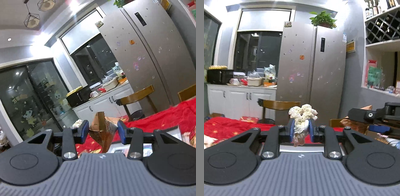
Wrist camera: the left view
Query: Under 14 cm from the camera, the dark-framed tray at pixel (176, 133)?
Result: No
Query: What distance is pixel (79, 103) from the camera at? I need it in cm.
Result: Somewhere near 227.9 cm.
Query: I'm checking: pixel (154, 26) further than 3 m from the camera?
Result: No
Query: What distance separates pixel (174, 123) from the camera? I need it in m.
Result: 0.391 m from the camera.
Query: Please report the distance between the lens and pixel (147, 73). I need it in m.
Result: That's 1.277 m.
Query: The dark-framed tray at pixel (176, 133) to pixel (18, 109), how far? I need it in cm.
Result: 194.9 cm or so.
